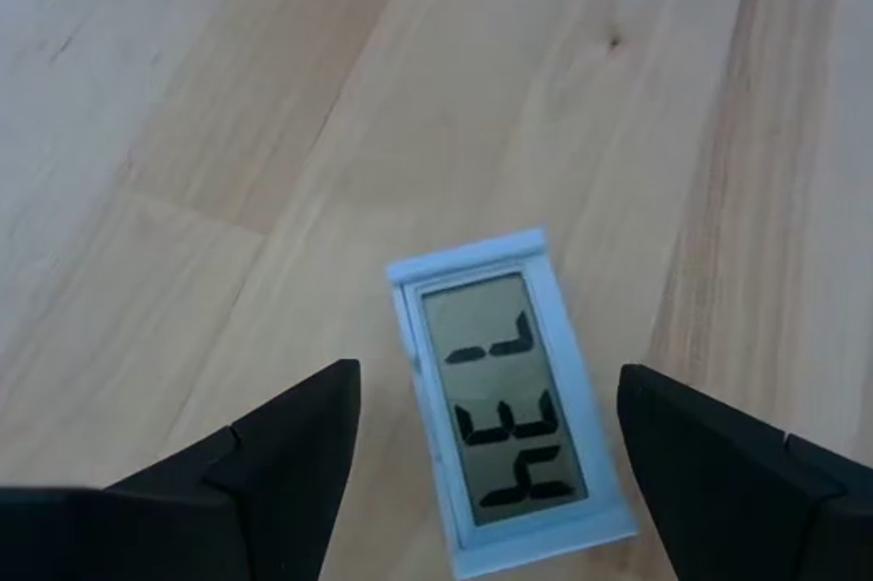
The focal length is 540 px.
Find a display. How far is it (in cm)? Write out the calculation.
Location: (501, 393)
Edge pixels: (475, 283), (532, 512)
Size in the image = sqrt((532 - 475)^2 + (512 - 283)^2) = 236 px
Actual size ≈ 4.6 cm
Depth = focal length * actual size / size in the image = 540 * 4.6 / 236 = 10.5 cm
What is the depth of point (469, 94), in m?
0.14
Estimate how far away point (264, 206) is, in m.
0.14
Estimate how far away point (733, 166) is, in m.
0.14
